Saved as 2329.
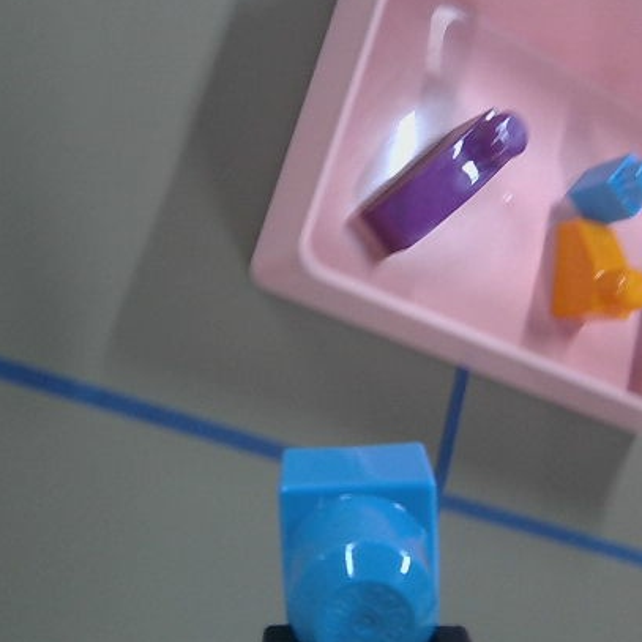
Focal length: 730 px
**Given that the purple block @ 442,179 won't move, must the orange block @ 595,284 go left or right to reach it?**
left

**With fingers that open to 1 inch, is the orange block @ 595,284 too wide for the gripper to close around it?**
Yep.

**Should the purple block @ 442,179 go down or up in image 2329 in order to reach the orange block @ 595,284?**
down

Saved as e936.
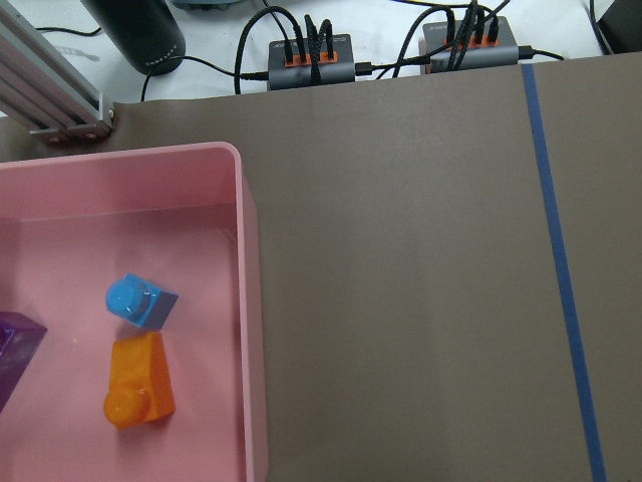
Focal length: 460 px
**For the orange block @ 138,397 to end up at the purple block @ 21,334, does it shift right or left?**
left

